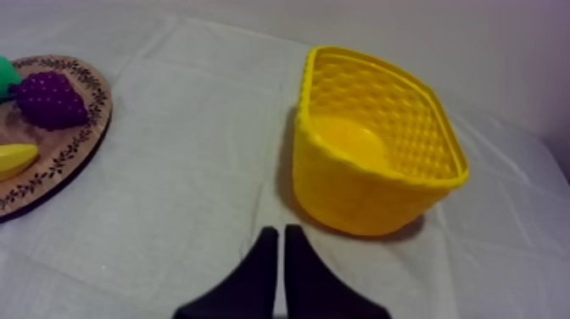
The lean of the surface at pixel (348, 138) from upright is 89°.
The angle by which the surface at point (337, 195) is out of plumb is 7°.
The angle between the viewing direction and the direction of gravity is 46°.
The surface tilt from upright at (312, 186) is 10°.
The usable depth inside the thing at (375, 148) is 10.3 centimeters.
